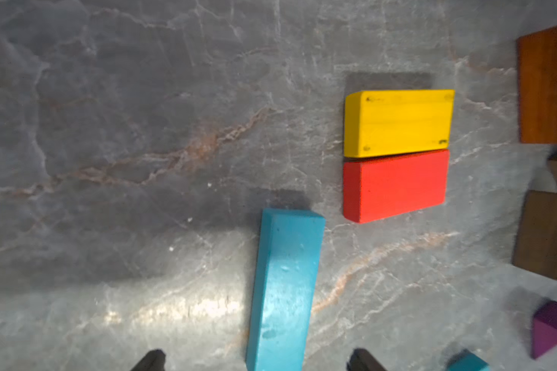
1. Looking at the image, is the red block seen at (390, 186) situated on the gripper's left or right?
Right!
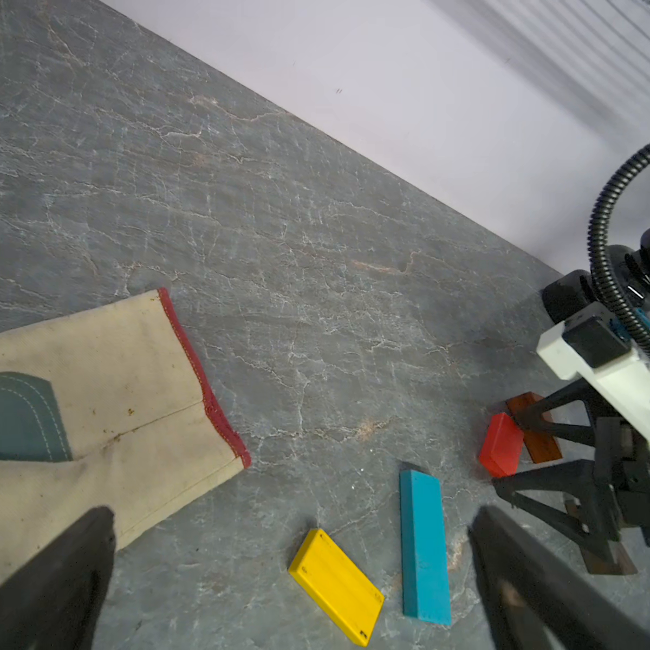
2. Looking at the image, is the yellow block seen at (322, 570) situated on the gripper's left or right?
Right!
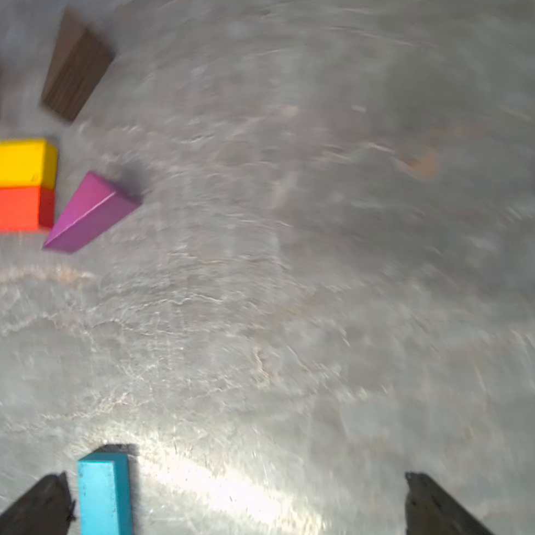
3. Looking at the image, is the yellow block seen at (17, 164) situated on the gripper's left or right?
Left!
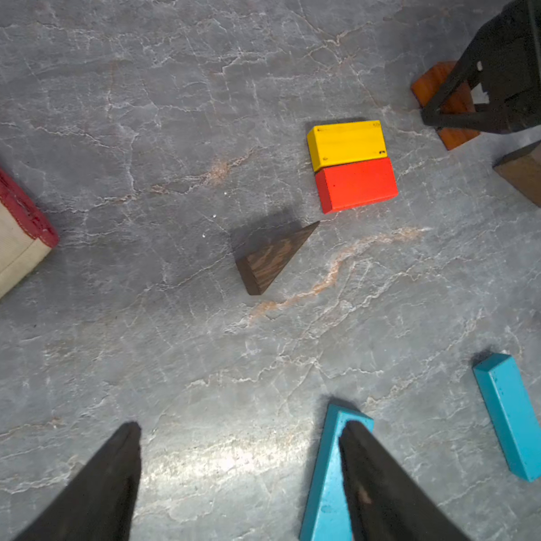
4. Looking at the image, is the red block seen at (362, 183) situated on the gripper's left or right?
Right!
